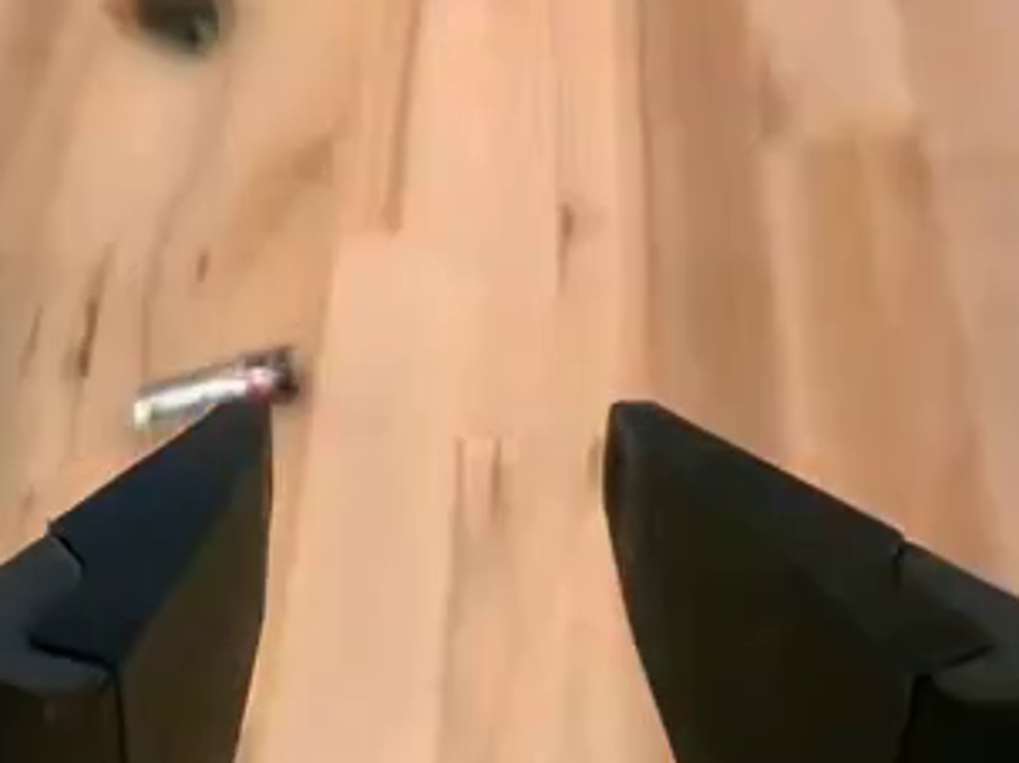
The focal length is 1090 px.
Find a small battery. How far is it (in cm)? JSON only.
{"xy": [253, 374], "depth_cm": 32.2}
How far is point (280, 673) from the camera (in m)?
0.283
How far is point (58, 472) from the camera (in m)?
0.334
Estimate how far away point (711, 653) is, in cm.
8.2
